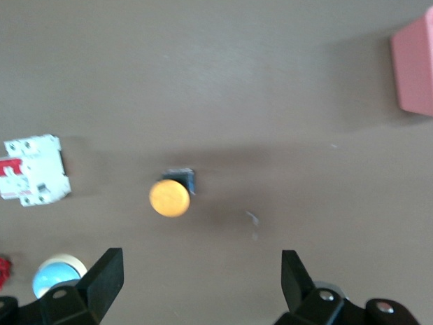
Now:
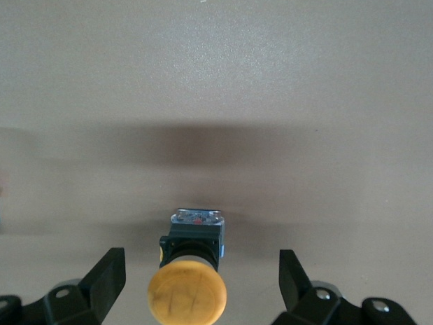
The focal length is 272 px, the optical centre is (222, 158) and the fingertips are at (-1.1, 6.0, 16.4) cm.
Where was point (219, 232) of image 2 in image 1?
[188, 175]
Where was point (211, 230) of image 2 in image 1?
[184, 174]
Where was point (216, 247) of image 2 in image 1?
[186, 181]
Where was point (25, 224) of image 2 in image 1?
[84, 190]
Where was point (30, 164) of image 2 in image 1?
[84, 155]
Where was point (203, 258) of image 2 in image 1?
[178, 182]
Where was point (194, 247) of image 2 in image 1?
[173, 180]
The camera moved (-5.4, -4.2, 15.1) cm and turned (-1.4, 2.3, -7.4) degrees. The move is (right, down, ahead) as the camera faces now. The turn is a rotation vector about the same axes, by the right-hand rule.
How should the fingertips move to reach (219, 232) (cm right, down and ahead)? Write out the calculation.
Same point in image 1: (188, 175)
Lens distortion: small
Corrected for the turn = (188, 175) rotated by (1.4, -2.3, 7.4) degrees = (175, 163)
Parallax in y = 163 - 232 = -69 px
Pixels from centre = 163 - 158 = 5 px
Depth = (focal length × move down - pixels from centre × move ahead) / parallax = (272 × (-4.2) - 5 × 15.1) / (-69) = (-1142.4 - 75.5) / (-69) = -1217.9 / (-69) = 17.7 cm
Right of the camera = (x - centre x) × depth / focal length = (219 - 222) × 17.7 / 272 = -0.2 cm
Down from the camera = (y - centre y) × depth / focal length = (232 - 158) × 17.7 / 272 = 4.8 cm
From the fingertips = (right, down, depth) - fingertips = (-0.2, 4.8, 17.7) - (-1.1, 6.0, 16.4) = (0.9, -1.2, 1.3) cm
Between the fingers? maybe
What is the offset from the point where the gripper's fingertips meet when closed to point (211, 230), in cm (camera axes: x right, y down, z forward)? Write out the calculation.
Same point in image 1: (184, 174)
Lens distortion: small
Corrected for the turn = (184, 174) rotated by (1.4, -2.3, 7.4) degrees = (172, 162)
Parallax in y = 162 - 230 = -68 px
Pixels from centre = 162 - 158 = 4 px
Depth = (focal length × move down - pixels from centre × move ahead) / parallax = (272 × (-4.2) - 4 × 15.1) / (-68) = (-1142.4 - 60.4) / (-68) = -1202.8 / (-68) = 17.7 cm
Right of the camera = (x - centre x) × depth / focal length = (211 - 222) × 17.7 / 272 = -0.7 cm
Down from the camera = (y - centre y) × depth / focal length = (230 - 158) × 17.7 / 272 = 4.7 cm
From the fingertips = (right, down, depth) - fingertips = (-0.7, 4.7, 17.7) - (-1.1, 6.0, 16.4) = (0.4, -1.3, 1.3) cm
Between the fingers? maybe
